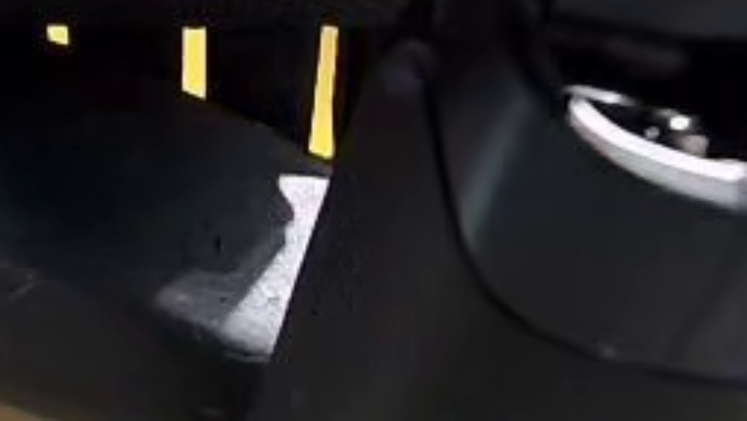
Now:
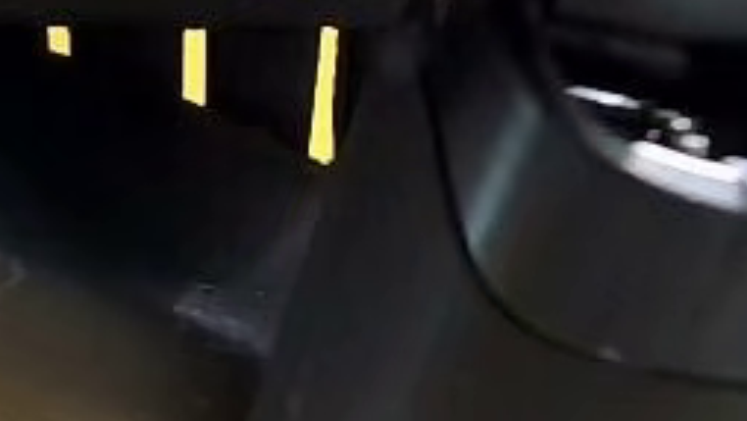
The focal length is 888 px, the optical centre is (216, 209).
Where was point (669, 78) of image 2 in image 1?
on the gripper
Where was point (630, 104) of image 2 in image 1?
on the gripper
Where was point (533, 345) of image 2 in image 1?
on the gripper
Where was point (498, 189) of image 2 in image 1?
on the gripper
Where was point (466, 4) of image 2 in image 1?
on the gripper
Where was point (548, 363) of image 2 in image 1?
on the gripper
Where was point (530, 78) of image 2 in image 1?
on the gripper
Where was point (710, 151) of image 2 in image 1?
on the gripper
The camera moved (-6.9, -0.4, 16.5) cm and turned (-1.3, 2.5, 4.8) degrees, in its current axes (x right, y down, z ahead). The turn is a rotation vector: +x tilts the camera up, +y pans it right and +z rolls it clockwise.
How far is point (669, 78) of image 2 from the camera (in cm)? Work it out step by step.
Same point in image 1: it moves with the camera, so can't triangulate
Depth by eye ≈ 6.4 cm
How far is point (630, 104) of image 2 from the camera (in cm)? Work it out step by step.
Same point in image 1: it moves with the camera, so can't triangulate
Depth by eye ≈ 6.4 cm
